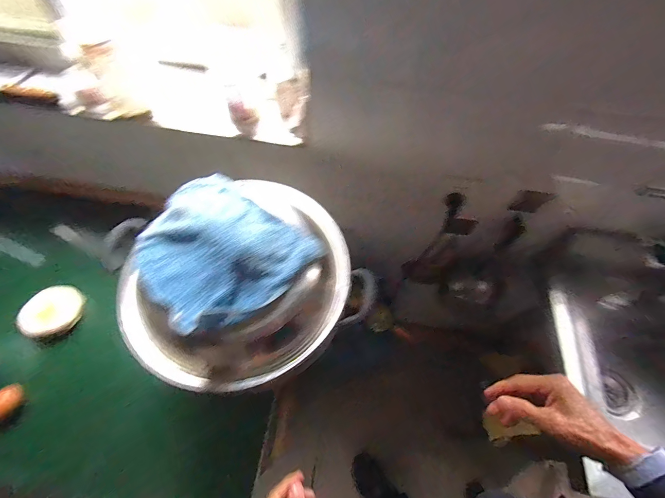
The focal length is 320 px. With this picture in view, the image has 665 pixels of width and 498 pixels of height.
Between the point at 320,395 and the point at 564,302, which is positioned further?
the point at 320,395

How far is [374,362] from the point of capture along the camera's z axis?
4.273 ft

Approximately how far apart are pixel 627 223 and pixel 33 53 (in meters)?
1.325

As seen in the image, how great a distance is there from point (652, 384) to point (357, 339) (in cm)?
88.5

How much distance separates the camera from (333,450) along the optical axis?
3.819 ft

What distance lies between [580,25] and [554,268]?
22.46 inches

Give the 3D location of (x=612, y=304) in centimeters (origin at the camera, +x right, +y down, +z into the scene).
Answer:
(68.7, 13.6, 77.9)

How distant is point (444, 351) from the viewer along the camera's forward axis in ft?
4.228

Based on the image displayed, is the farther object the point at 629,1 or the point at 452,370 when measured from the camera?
the point at 452,370

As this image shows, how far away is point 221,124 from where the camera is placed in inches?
26.39

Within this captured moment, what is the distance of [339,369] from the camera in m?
1.261

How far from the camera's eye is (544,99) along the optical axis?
76.6cm

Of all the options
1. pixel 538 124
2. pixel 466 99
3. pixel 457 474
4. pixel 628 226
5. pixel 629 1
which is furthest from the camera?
pixel 457 474

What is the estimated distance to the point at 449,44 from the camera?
83.8 cm

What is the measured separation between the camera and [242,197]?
468 millimetres

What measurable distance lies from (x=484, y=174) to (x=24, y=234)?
148.8 centimetres

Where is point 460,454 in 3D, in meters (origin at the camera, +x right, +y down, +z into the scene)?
(0.478, 0.766, 1.187)

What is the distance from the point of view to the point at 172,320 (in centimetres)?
36.9

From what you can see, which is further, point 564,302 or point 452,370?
point 452,370

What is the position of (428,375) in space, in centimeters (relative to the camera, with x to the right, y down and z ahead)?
(38.8, 51.1, 128.6)

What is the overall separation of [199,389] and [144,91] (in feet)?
1.930

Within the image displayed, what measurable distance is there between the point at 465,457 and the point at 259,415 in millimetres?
774

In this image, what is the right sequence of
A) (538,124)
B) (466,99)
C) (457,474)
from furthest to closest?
1. (457,474)
2. (466,99)
3. (538,124)
